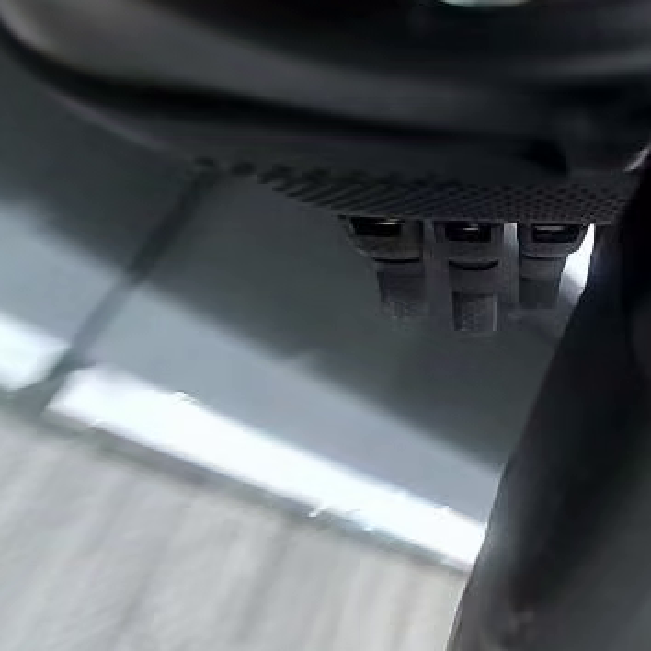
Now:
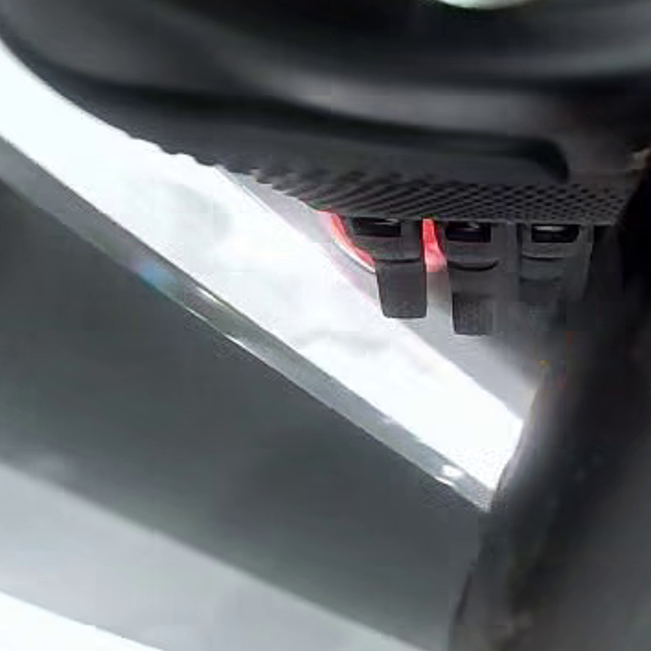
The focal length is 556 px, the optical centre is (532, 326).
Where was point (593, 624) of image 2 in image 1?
on the gripper
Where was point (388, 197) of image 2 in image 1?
on the gripper
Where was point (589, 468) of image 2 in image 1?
on the gripper
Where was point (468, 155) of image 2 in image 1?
on the gripper
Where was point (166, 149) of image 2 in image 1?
on the gripper
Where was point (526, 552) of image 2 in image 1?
on the gripper
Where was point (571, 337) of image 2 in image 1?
on the gripper
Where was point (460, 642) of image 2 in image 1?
on the gripper
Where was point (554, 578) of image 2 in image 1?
on the gripper
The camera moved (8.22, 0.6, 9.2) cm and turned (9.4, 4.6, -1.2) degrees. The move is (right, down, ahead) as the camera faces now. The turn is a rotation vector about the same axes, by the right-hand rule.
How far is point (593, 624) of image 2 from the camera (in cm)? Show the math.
In image 1: it moves with the camera, so can't triangulate
Estimated depth: about 6.1 cm
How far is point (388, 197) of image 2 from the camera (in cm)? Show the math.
In image 1: it moves with the camera, so can't triangulate
Estimated depth: about 7.4 cm
